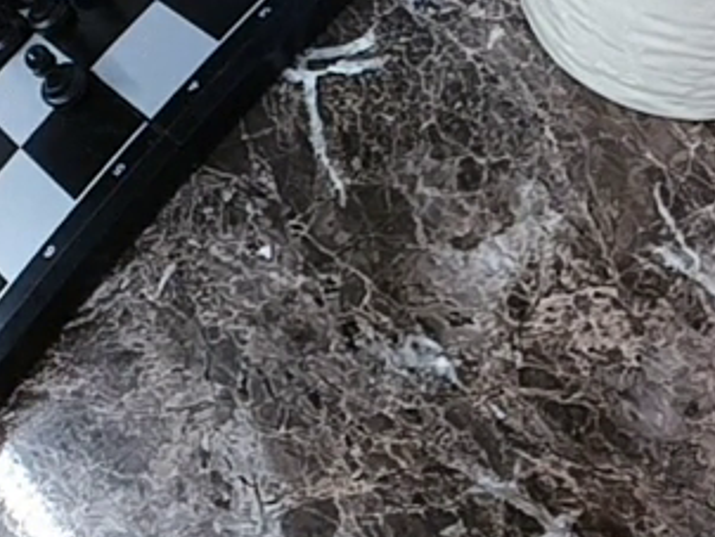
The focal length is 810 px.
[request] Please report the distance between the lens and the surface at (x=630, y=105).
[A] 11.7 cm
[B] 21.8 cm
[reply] [B]
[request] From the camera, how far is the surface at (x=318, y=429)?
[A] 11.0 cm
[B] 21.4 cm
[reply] [B]
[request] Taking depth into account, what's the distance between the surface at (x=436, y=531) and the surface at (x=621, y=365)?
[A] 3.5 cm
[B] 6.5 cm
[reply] [B]
